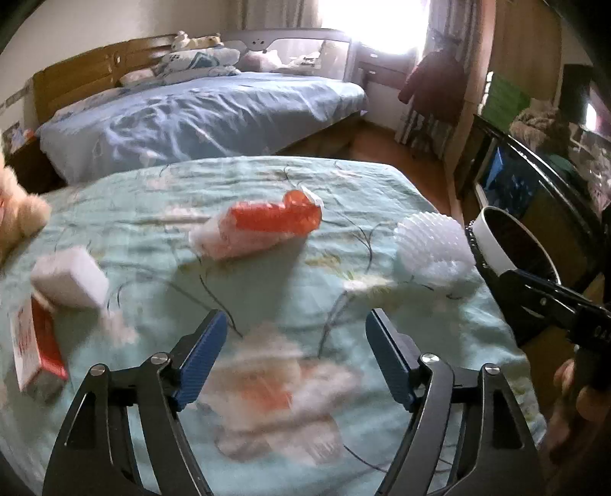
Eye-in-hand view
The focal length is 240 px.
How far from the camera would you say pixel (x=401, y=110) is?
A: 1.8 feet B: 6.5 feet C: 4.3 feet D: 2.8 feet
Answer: B: 6.5 feet
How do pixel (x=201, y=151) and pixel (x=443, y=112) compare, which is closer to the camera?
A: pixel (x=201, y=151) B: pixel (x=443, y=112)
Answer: A: pixel (x=201, y=151)
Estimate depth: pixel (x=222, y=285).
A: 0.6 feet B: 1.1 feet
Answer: A: 0.6 feet
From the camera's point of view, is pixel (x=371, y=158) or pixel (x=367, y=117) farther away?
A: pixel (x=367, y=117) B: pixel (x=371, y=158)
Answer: A: pixel (x=367, y=117)
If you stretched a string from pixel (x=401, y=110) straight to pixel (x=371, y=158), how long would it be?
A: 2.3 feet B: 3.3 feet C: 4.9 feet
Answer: B: 3.3 feet
